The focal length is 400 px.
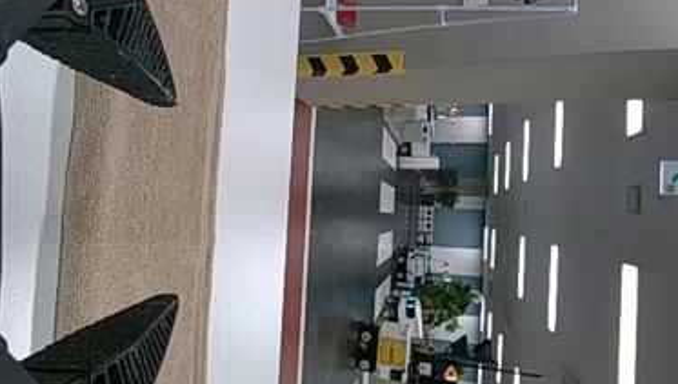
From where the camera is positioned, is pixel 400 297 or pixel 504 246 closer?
pixel 400 297

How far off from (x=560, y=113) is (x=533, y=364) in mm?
4226

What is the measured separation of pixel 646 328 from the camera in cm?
321.9

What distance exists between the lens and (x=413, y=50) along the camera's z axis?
2.15 meters

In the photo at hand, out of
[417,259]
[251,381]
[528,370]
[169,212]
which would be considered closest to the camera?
[169,212]

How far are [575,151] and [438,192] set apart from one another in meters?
6.04

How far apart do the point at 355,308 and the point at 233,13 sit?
5067 millimetres

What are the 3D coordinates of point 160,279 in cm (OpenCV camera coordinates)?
(-15.7, 7.7, 34.2)

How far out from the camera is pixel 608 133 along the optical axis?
4.21m

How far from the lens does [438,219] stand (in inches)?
443.12

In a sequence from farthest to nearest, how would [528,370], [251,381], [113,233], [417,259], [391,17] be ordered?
[417,259], [528,370], [391,17], [251,381], [113,233]

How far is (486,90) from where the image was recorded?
2.48 meters

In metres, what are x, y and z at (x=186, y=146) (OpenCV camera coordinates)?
(-0.146, -0.043, 0.374)

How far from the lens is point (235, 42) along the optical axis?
0.46 m

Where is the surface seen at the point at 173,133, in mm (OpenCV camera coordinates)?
(-151, -53, 357)

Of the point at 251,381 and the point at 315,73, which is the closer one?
the point at 251,381

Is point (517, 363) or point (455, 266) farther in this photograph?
point (455, 266)

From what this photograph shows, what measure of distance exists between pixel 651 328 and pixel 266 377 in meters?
3.73

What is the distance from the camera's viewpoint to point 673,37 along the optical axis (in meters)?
1.83

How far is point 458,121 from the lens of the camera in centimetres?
1102.3

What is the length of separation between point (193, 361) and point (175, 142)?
0.22m

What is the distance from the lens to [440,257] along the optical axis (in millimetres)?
11197

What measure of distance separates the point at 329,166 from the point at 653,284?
2873 mm
